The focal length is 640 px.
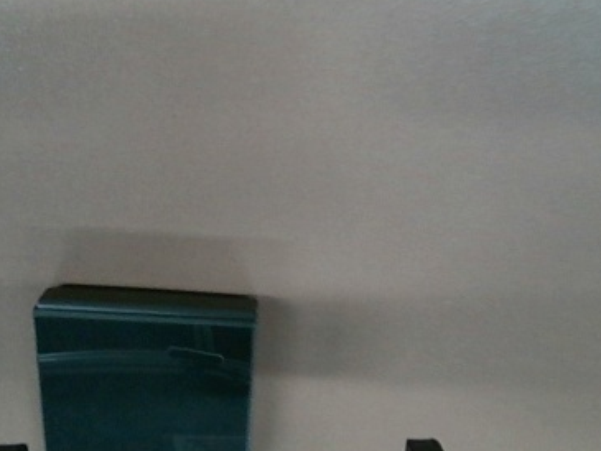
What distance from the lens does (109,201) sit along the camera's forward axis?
19.9cm

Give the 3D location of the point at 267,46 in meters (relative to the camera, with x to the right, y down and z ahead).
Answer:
(-0.010, -0.052, 0.184)

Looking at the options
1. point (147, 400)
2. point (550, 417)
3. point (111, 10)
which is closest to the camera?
point (111, 10)

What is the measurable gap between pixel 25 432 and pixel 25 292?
57 millimetres

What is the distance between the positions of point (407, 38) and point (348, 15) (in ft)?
0.06

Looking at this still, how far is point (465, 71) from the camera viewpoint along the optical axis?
0.19 metres

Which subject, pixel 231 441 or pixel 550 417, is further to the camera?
pixel 550 417

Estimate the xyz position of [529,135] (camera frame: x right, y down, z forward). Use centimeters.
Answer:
(6.8, -2.7, 19.5)

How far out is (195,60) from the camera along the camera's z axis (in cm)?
18.5

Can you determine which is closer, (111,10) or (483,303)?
(111,10)

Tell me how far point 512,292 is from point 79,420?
14.7 centimetres

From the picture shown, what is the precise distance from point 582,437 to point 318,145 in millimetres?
142

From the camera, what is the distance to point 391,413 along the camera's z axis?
0.23 metres

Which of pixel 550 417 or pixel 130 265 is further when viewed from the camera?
pixel 550 417

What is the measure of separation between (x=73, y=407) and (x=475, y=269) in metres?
0.14

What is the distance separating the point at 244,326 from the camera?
197mm

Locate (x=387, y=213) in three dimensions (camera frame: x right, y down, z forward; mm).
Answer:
(27, -4, 202)

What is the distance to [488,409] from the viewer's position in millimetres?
227

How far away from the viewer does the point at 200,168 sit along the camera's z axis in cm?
19.6

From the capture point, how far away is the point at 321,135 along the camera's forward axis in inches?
7.62

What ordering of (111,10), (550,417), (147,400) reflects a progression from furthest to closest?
(550,417), (147,400), (111,10)

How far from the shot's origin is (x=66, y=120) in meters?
0.19
